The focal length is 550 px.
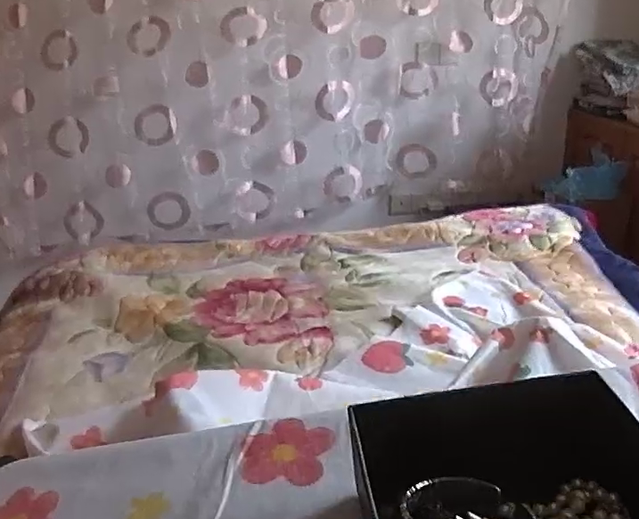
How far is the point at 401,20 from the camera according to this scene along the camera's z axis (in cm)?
184.5

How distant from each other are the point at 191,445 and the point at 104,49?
179.3 cm

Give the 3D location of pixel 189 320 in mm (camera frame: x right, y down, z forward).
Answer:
(-244, 103, 1005)

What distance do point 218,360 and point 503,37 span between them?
1.647 meters

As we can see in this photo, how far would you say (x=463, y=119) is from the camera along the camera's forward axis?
1.998 meters

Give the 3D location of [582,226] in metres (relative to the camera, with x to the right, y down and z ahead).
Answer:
(0.663, -0.106, 1.302)

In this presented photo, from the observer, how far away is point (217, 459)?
294 millimetres

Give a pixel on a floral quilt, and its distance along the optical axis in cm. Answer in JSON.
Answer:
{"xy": [279, 307], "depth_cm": 103.5}

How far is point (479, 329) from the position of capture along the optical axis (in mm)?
893

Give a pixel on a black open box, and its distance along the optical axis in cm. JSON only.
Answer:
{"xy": [502, 423], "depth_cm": 24.2}

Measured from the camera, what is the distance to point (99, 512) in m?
0.265

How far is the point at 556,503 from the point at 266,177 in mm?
1862

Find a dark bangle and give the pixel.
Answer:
(457,498)

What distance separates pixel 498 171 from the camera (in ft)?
6.787

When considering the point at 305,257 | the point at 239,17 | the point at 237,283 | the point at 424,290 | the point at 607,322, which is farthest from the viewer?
the point at 239,17

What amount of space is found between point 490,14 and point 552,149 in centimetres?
62.5

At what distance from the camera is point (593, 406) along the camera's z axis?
23.6cm

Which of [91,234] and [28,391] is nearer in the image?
[28,391]

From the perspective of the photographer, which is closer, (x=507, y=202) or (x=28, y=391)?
(x=28, y=391)

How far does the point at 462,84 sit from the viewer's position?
194.8cm
